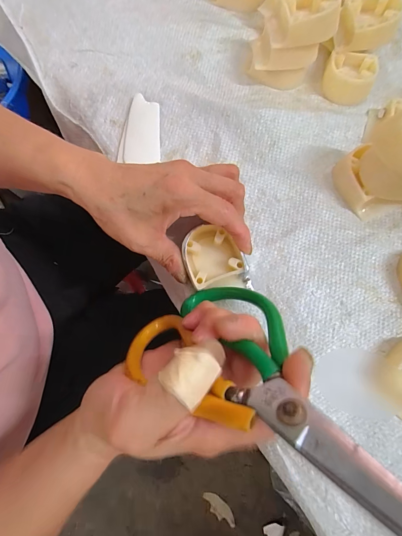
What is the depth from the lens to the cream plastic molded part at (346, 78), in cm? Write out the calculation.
Edges: (322, 78), (376, 78)
Actual size across the view ≈ 5.5 cm
Apparent size = 376 − 322 = 54 px
Focal length ≈ 280 px
Distance from the camera = focal length × actual size ÷ apparent size = 280 × 5.5 ÷ 54 = 28.5 cm
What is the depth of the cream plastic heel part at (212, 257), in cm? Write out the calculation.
Edges: (182, 259), (246, 259)
Actual size across the view ≈ 5.1 cm
Apparent size = 246 − 182 = 64 px
Distance from the camera = focal length × actual size ÷ apparent size = 280 × 5.1 ÷ 64 = 22.3 cm
